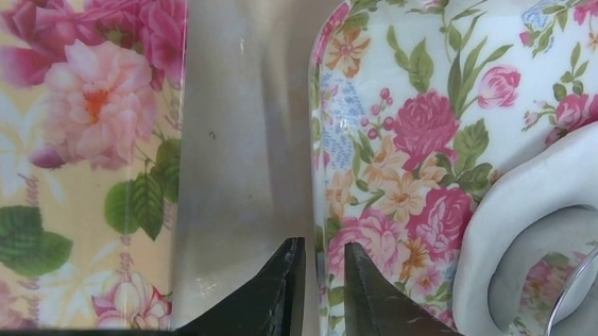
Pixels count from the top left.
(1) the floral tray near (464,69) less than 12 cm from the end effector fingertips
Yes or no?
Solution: yes
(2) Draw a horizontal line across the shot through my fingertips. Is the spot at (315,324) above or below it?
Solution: below
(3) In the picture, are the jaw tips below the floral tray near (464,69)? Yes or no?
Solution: yes
